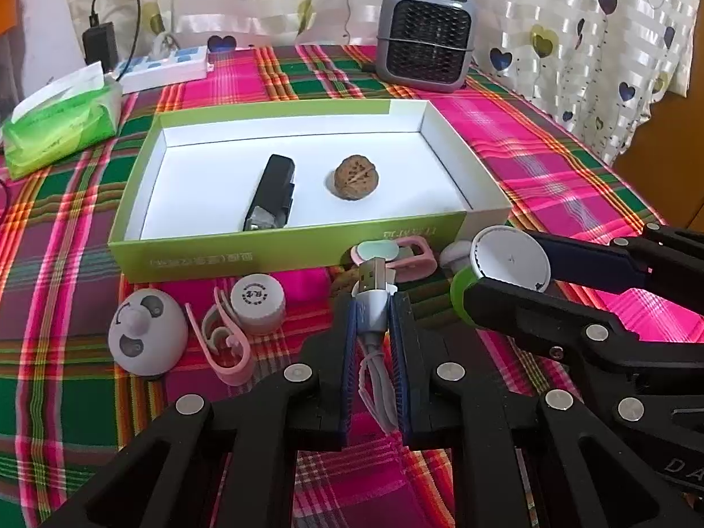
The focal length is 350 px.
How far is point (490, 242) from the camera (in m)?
0.127
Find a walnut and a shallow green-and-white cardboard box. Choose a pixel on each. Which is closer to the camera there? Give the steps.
Walnut: at (355, 177), depth ≈ 23.2 cm
Shallow green-and-white cardboard box: at (286, 248), depth ≈ 18.1 cm
Compare the depths: 18.1 < 23.2
Answer: shallow green-and-white cardboard box
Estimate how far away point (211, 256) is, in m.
0.170
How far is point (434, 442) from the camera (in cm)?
6.6
